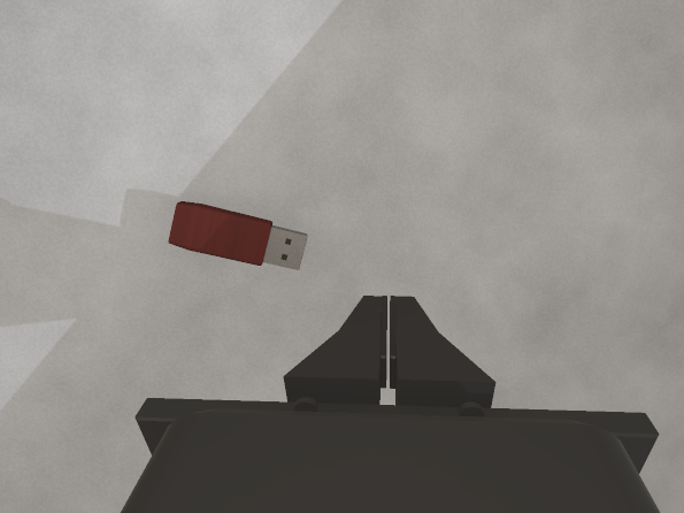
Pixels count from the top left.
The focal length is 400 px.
Input: Which horizontal and vertical shift centers the end effector on the surface at (x=667, y=39) in centimetres?
Output: right by 10.0; up by 7.7
Input: 10 cm forward along the gripper axis — would that still leave it short of the surface at (x=667, y=39)? Return a boolean.
Output: false
Input: The gripper needs to line up with the USB stick; what side-to-side move does that take in centimetres?
Output: left by 4.9
Input: The surface at (x=347, y=298) — how far ahead of the fingertips along the approach axis in centimetres? Just the number.
Output: 1.1
Input: Before grasping, in my camera's picture, do I need to go up or down to point straight at the USB stick?
Output: up
Input: How far left/right must the TCP travel to sit in line with the surface at (x=347, y=298) in centimetres?
Output: left by 1.5
Input: What's the distance to the USB stick from the camera position in centimetres? Just the number.
Output: 12.4
